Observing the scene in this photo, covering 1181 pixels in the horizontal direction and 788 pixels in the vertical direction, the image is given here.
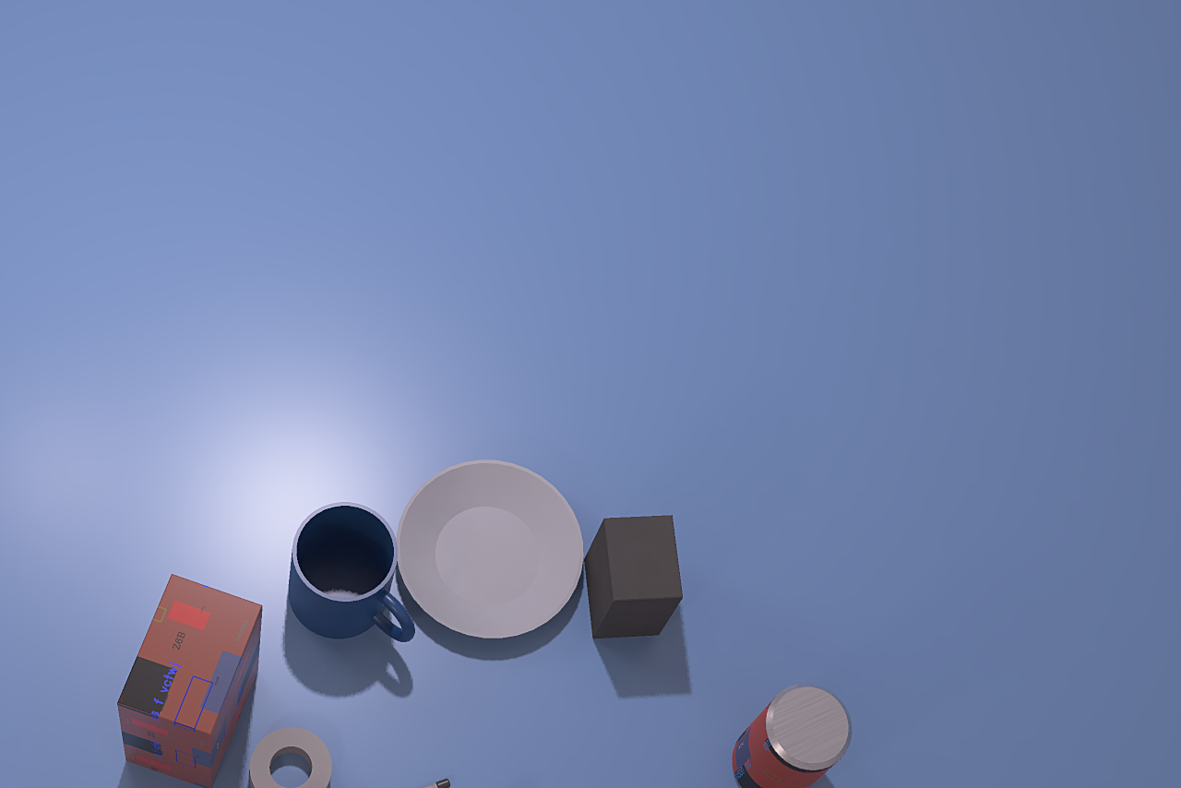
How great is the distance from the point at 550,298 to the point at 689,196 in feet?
0.547

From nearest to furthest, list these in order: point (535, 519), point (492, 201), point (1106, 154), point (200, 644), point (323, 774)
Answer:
1. point (200, 644)
2. point (323, 774)
3. point (535, 519)
4. point (492, 201)
5. point (1106, 154)

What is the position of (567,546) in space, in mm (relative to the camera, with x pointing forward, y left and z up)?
(1704, 18, -123)

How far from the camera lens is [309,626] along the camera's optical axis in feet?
5.415

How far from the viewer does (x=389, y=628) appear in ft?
5.383

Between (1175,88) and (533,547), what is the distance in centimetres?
79.0

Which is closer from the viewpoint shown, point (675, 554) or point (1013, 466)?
point (675, 554)

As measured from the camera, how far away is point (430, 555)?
169.4 cm

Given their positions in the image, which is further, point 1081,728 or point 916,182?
point 916,182

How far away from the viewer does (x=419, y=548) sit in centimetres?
168.9

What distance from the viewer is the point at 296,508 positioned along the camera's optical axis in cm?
169.8

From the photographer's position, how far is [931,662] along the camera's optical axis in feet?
5.688

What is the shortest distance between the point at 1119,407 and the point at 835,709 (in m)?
0.460

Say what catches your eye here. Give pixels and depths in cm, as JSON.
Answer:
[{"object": "box", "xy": [190, 681], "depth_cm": 146.1}, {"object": "plate", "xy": [489, 549], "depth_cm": 170.7}]

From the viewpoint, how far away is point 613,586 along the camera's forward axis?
5.282 ft

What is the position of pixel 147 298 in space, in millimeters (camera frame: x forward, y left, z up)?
(1750, 367, 79)

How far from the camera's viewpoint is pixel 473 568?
1698 mm

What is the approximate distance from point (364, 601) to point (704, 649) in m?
0.292
